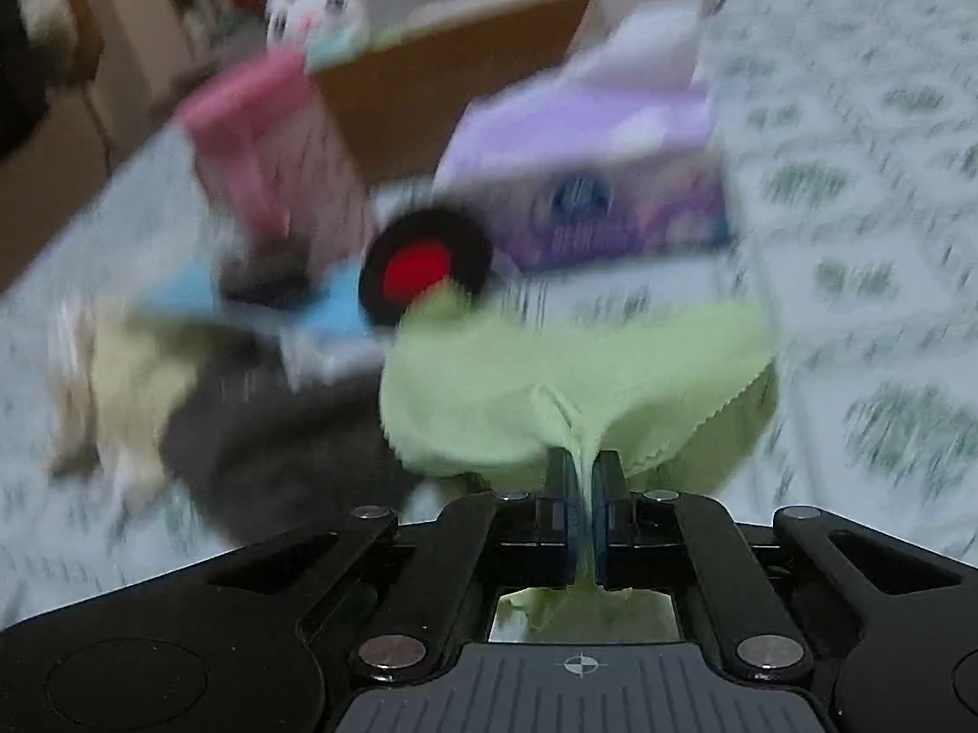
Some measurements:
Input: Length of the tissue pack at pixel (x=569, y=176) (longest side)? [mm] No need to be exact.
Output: 133mm, roughly.
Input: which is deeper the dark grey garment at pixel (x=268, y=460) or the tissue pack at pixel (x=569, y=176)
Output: That's the tissue pack.
